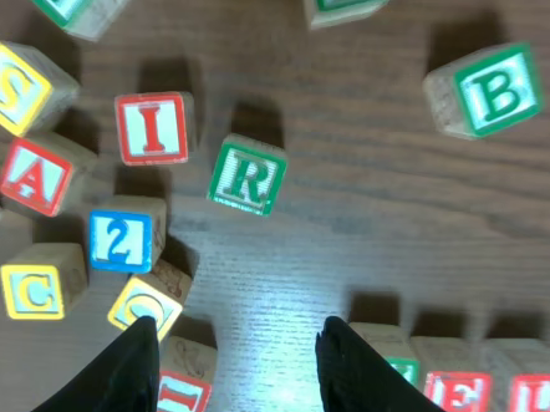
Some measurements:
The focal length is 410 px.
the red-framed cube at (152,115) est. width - 3.2cm
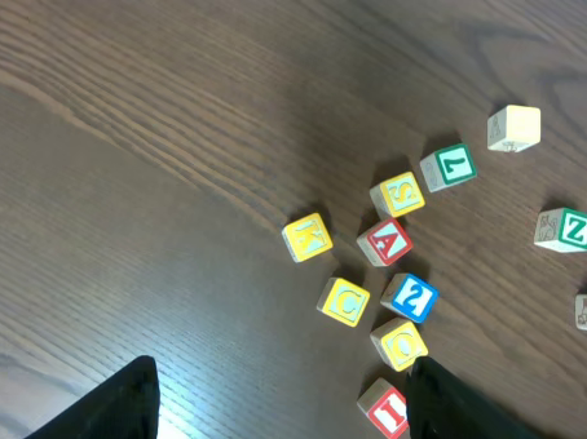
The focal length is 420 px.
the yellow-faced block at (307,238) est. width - 3.1cm
